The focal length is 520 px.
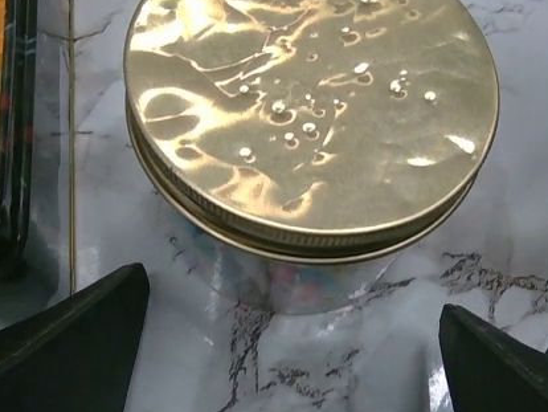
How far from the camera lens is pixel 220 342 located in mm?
150

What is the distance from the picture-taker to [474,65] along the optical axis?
4.62 inches

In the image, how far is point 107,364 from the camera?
0.121 metres

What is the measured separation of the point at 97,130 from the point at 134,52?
0.239ft

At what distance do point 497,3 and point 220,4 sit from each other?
0.518ft

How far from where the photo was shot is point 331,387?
14.7 centimetres

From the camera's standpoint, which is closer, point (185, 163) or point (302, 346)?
point (185, 163)

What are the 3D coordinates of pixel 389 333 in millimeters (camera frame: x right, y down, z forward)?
(36, 39, 155)

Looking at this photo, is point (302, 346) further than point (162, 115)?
Yes

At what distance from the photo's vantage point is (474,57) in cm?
11.8

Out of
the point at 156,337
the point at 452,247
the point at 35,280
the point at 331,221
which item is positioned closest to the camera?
the point at 331,221

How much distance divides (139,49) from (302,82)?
0.111 feet

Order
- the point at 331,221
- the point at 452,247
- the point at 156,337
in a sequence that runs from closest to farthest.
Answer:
the point at 331,221 < the point at 156,337 < the point at 452,247

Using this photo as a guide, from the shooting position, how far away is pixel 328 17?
0.120 metres

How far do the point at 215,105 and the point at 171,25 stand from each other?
0.022m

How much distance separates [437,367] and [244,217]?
91 millimetres

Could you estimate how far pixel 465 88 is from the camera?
0.114 meters

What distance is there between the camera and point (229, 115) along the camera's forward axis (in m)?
0.106

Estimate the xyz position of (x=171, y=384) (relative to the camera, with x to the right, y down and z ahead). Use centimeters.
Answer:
(-2.9, 5.0, 14.3)

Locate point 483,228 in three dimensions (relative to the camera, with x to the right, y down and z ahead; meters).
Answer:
(0.073, 0.008, 0.175)

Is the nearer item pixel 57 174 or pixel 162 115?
pixel 162 115

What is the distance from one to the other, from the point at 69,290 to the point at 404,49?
11.2cm

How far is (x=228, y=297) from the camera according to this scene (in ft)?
0.511
